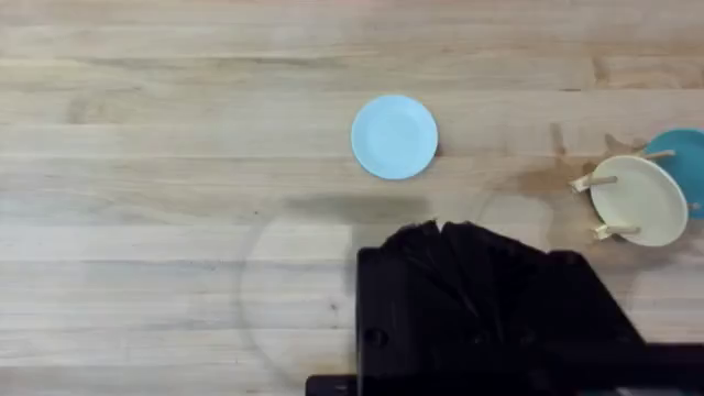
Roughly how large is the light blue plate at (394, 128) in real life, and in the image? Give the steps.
Physical span ≈ 11.4 cm
Edges: (351, 137), (437, 137)
Span in the image = 437 - 351 = 86 px
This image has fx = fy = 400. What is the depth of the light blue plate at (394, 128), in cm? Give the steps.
Depth = focal length * physical span / span in the image = 400 * 11.4 / 86 = 53.0 cm
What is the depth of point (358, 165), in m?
0.54
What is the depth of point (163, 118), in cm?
54.0
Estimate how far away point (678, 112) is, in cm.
54.1
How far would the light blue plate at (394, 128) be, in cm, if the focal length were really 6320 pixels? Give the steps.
Depth = focal length * physical span / span in the image = 6320 * 11.4 / 86 = 837.8 cm
